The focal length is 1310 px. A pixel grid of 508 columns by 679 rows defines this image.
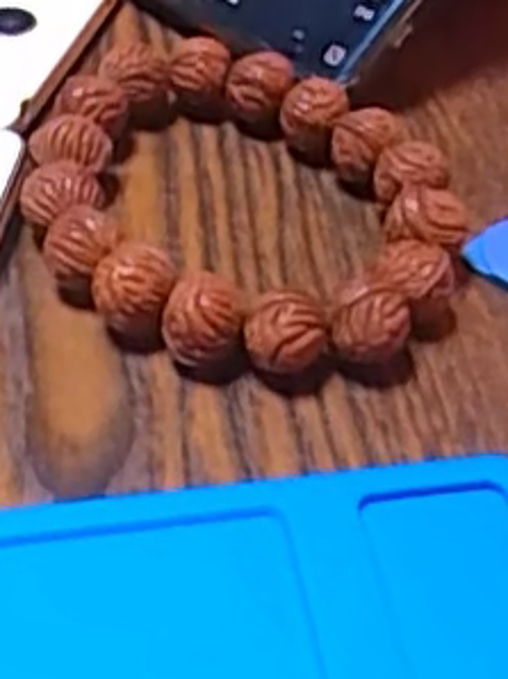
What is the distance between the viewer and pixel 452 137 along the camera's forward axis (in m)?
0.285

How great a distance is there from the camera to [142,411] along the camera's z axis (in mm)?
227

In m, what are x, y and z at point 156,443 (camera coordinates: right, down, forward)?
(-0.017, 0.017, 0.223)

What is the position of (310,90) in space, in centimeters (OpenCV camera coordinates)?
(1.2, -5.2, 27.0)

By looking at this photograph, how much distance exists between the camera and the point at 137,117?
277mm

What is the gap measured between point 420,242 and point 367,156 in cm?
3.0

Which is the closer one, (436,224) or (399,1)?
(436,224)

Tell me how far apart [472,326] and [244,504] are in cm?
6.3

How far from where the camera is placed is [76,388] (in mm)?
229

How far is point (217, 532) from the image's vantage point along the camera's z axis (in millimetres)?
209

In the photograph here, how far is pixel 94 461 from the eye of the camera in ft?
0.718

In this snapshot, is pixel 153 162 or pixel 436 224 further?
pixel 153 162

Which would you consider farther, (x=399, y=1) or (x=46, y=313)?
(x=399, y=1)

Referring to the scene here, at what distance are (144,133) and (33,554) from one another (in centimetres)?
10.8

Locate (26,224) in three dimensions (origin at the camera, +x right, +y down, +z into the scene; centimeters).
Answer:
(-4.4, -2.2, 24.9)

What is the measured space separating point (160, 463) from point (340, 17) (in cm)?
11.9

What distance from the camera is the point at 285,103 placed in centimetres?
27.1

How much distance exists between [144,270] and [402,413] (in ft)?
0.168

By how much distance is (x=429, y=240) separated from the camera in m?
0.243

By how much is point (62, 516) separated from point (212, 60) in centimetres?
11.2

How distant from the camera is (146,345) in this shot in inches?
9.28
